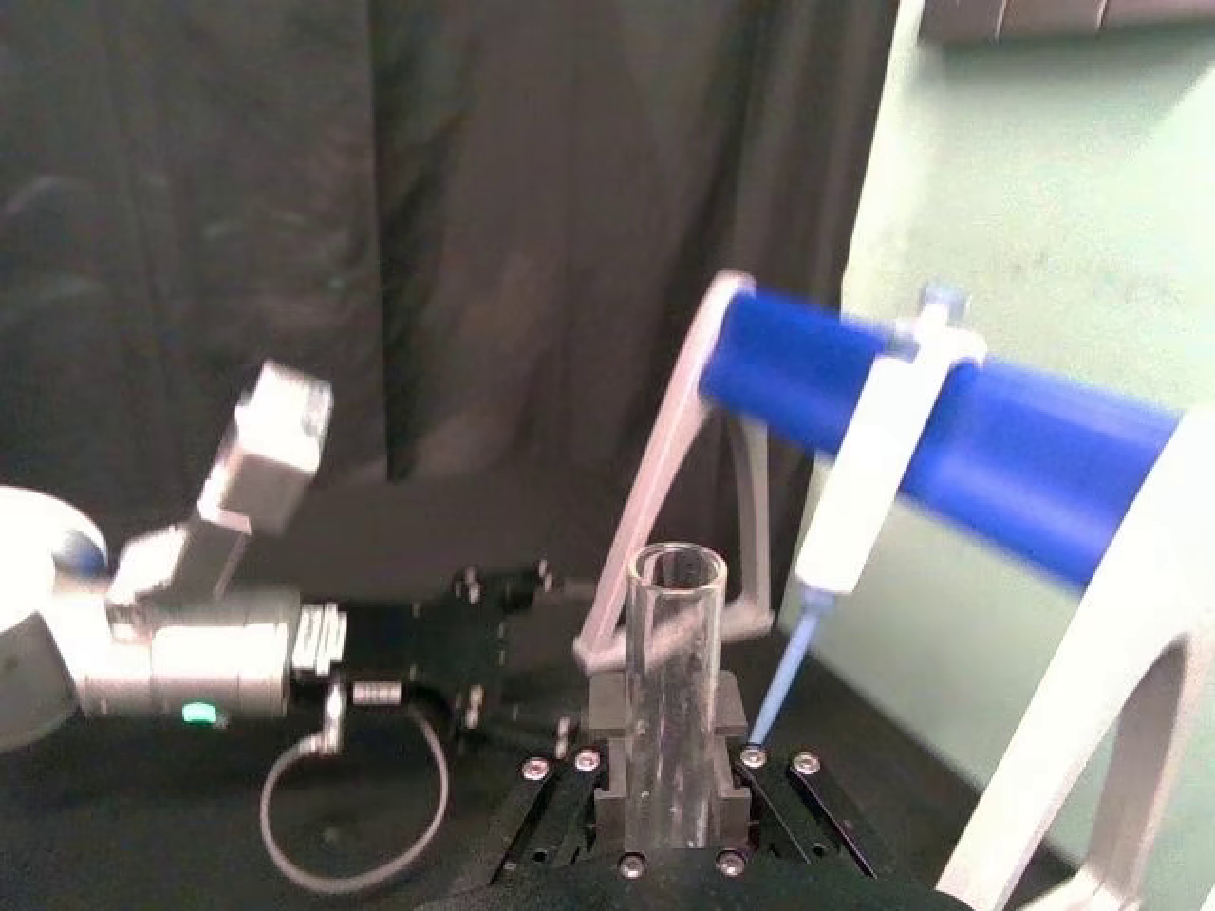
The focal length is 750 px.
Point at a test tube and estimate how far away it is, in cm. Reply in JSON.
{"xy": [676, 579], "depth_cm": 14.0}
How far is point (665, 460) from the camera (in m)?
0.499
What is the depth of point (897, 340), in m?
0.315
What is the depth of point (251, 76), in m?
0.595
